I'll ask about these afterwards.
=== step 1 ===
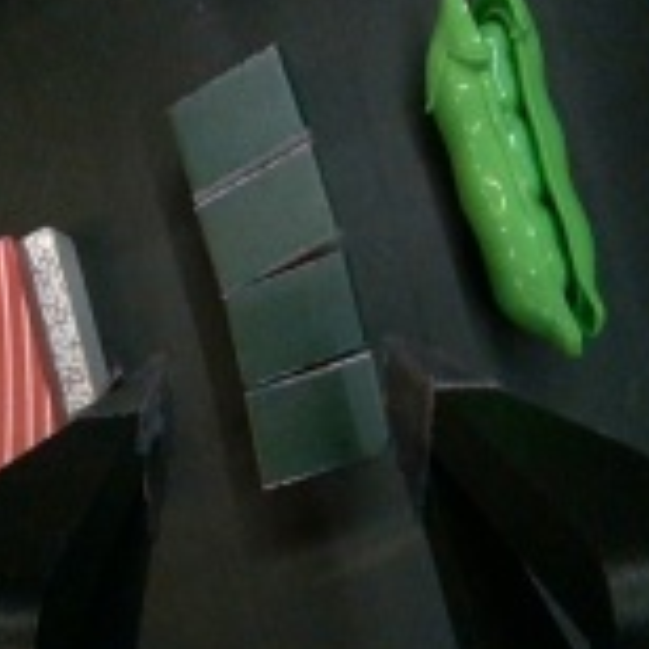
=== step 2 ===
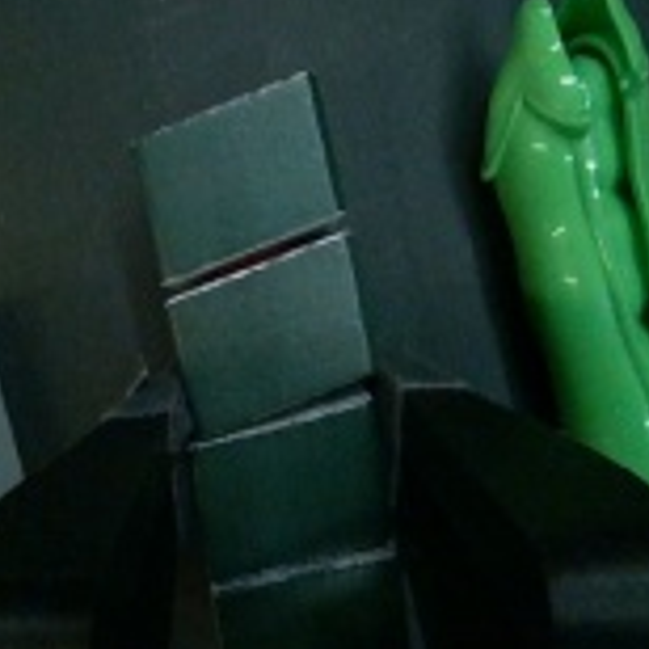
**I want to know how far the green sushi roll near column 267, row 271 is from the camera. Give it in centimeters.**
12.1 centimeters

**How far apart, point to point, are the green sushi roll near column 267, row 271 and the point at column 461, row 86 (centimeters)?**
7.0 centimeters

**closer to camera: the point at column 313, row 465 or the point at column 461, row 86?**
The point at column 313, row 465

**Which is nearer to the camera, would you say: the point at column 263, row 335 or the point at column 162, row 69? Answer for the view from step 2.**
The point at column 263, row 335

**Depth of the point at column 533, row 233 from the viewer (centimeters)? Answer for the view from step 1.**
19.8 centimeters

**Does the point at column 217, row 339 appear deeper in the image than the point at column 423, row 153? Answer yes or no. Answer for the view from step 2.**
No

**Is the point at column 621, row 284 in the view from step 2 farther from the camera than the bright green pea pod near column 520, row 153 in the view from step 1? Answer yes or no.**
No

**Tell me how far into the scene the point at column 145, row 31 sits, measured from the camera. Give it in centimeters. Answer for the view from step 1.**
22.1 centimeters

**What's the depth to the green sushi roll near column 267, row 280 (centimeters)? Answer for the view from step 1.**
18.2 centimeters

